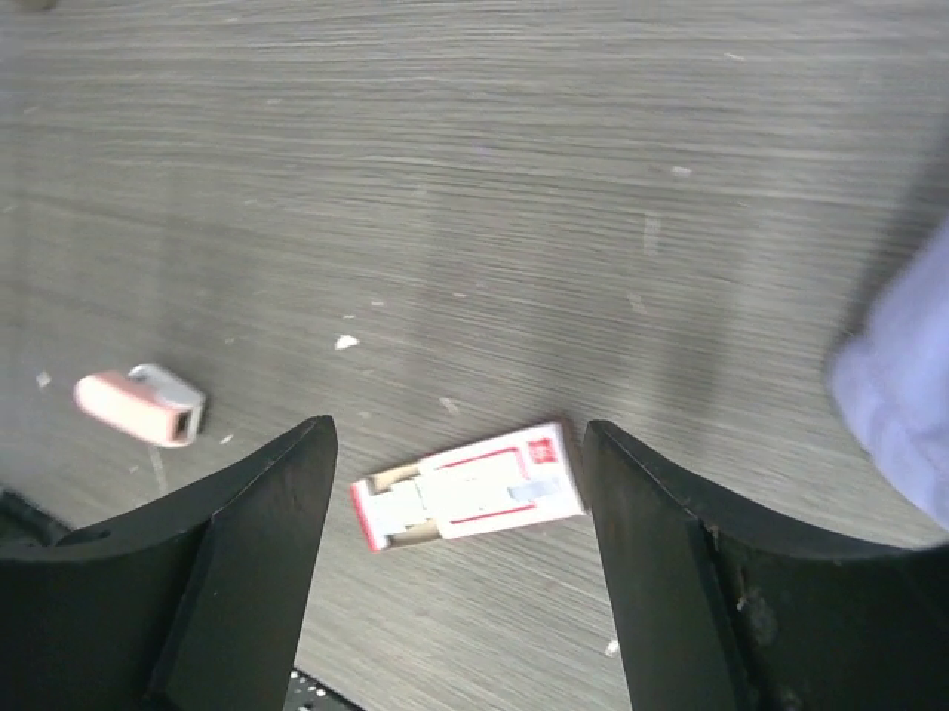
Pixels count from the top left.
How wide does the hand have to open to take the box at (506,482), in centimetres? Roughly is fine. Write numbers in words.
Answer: four centimetres
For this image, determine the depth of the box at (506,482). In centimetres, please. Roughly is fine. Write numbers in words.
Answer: twenty-five centimetres
